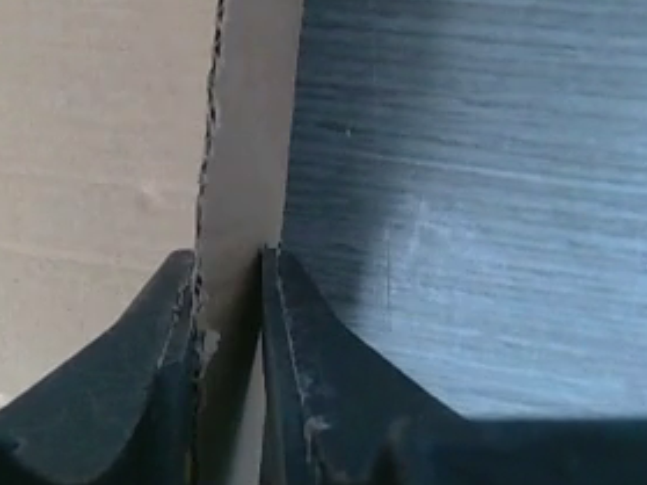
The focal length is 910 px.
Input: Measure the straight-line distance from point (460,170) to point (26,203). I need it in inches. Return JSON.
Output: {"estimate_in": 4.0}
Input: Relative to point (344,423), how far back does point (75,279) sit in inches? Return JSON.
Output: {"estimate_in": 5.4}
Input: From where the camera stands, is point (126,483) or point (460,170) closer? Return JSON.
Output: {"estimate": "point (126,483)"}
Input: In this photo, does point (451,353) lie less than 5.7 inches from the point the shot was taken from? Return JSON.
Output: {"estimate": false}
